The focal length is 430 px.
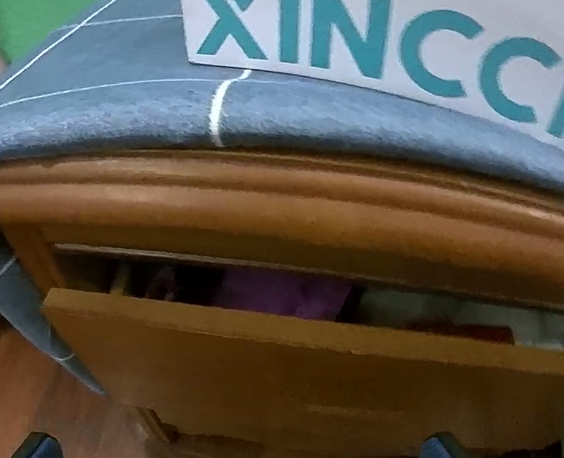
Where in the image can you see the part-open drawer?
(341, 355)

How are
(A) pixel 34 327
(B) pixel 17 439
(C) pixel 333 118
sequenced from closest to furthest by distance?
1. (C) pixel 333 118
2. (A) pixel 34 327
3. (B) pixel 17 439

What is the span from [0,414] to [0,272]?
471 mm

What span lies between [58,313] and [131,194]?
0.346ft

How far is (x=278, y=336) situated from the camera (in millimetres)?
191

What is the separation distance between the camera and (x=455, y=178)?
128mm

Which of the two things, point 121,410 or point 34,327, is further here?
point 121,410

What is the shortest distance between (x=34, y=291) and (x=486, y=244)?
0.235 m

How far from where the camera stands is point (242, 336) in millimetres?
191

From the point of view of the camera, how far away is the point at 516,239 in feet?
0.427

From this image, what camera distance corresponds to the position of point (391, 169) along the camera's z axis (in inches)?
5.11

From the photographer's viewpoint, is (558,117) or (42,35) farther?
(42,35)

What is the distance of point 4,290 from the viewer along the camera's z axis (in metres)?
0.204

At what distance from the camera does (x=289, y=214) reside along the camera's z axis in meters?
0.136

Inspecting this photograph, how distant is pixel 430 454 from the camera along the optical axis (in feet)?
0.303

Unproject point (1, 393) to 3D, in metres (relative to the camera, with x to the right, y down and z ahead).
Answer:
(-0.434, 0.237, 0.520)

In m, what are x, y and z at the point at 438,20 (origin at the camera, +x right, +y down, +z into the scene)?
(0.054, -0.074, 0.129)

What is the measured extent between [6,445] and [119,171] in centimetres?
57.3
